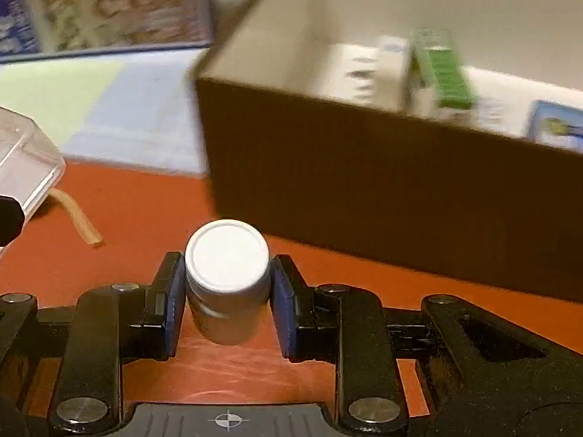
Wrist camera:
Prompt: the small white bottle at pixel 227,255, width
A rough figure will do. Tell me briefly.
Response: roughly 21 mm

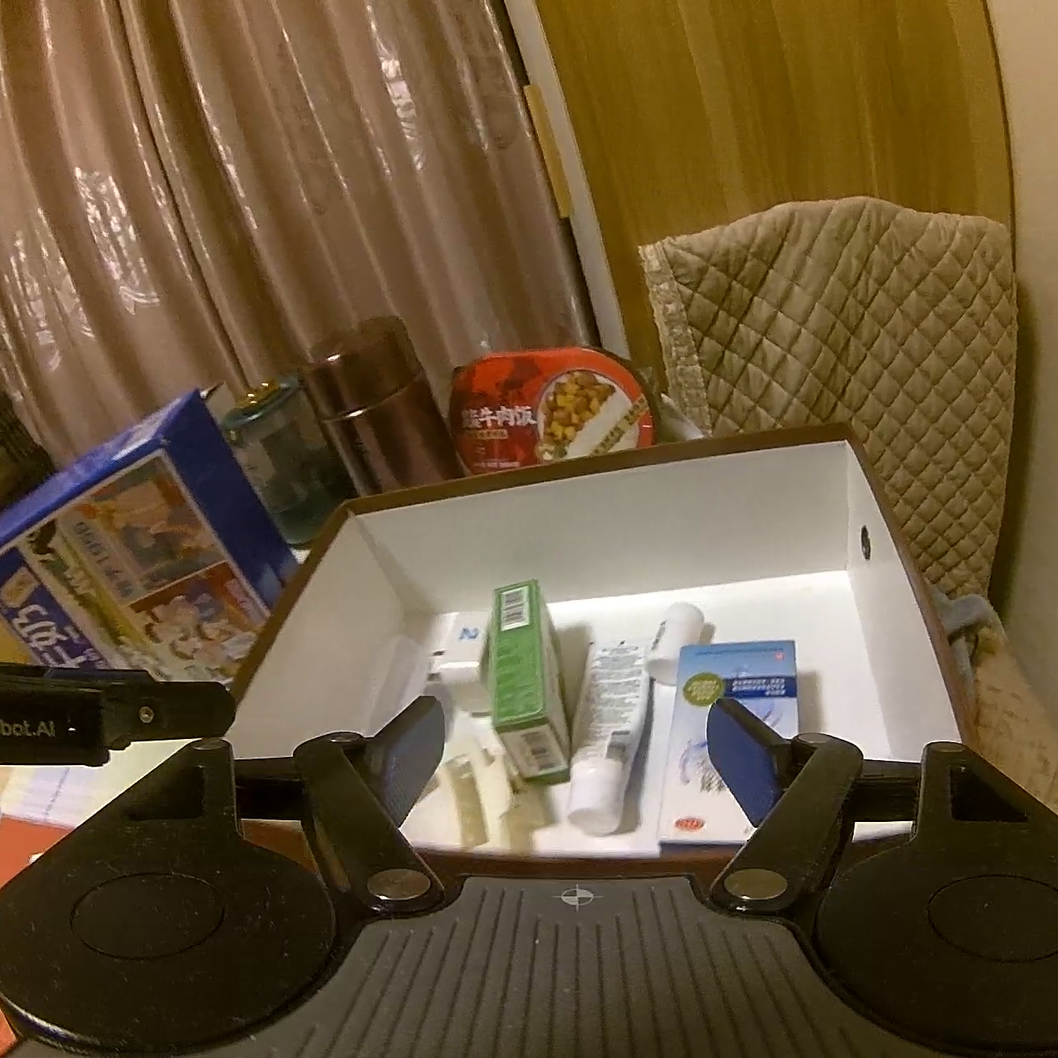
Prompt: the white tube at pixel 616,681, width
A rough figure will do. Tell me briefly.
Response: roughly 37 mm

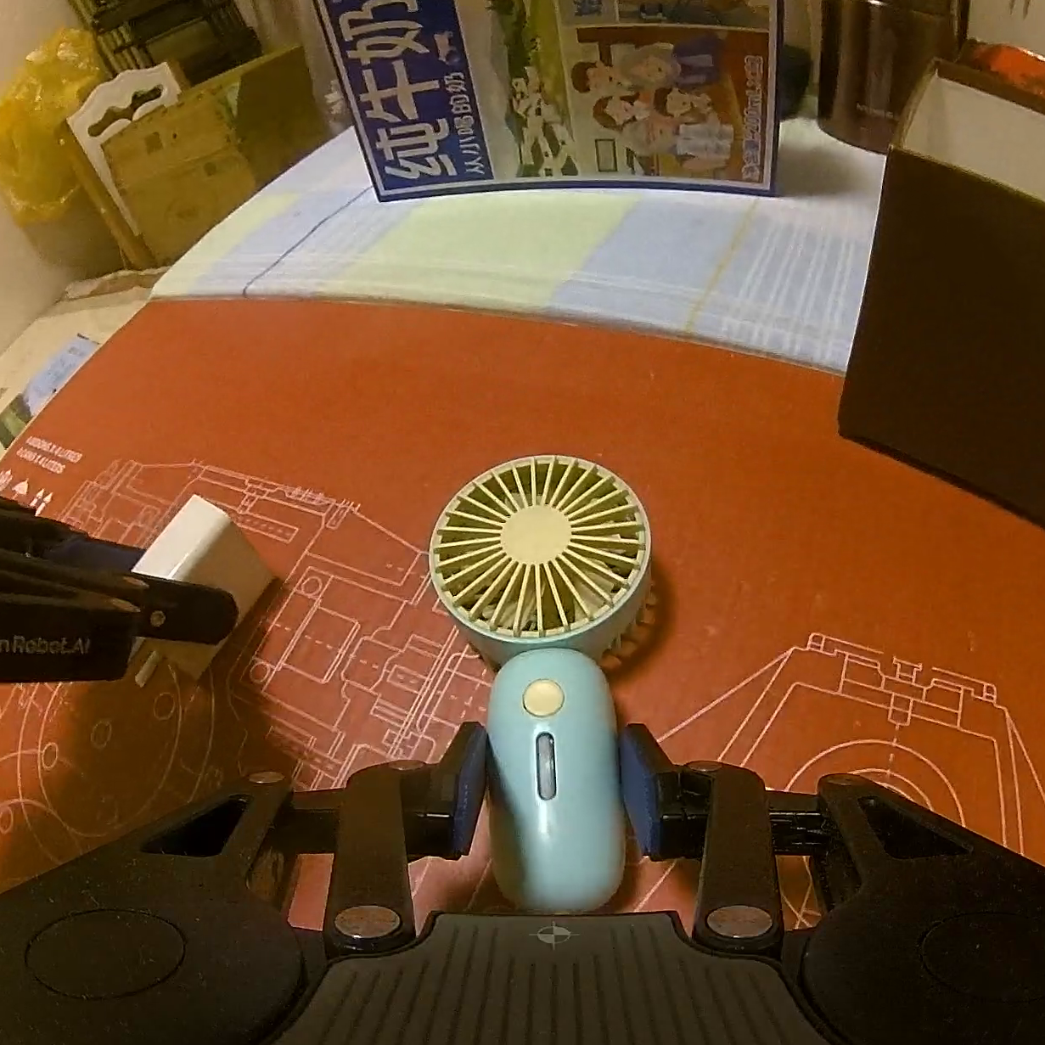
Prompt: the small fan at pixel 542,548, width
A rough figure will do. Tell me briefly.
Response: roughly 53 mm

